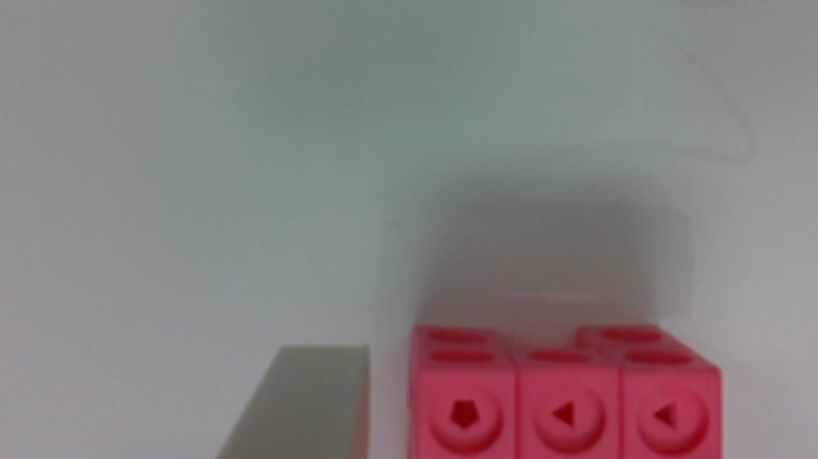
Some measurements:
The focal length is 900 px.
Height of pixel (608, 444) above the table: 0.039 m
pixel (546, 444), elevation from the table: 0.038 m
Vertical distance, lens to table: 0.203 m
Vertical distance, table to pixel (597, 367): 0.036 m
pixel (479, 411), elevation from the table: 0.036 m
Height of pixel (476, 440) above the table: 0.036 m
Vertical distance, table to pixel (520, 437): 0.038 m
